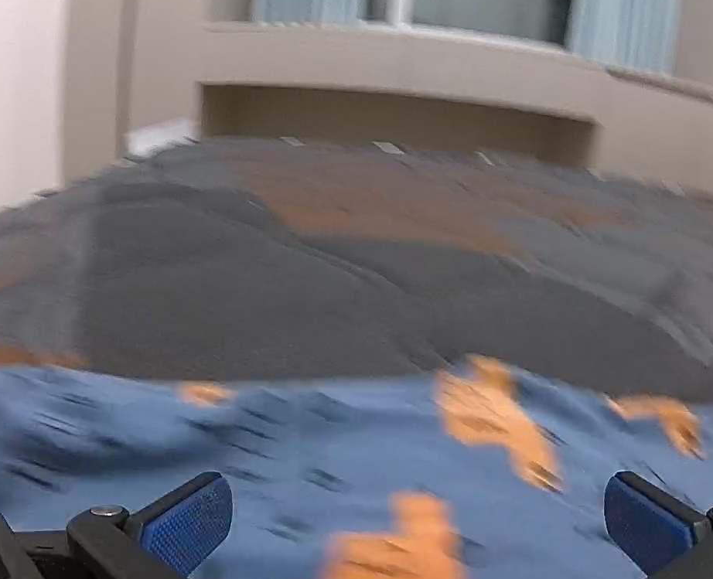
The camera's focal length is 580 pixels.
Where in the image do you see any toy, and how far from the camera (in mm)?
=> I can't see the toy here.
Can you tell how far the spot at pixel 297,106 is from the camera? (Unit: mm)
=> roughly 2023 mm
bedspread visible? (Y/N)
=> Y
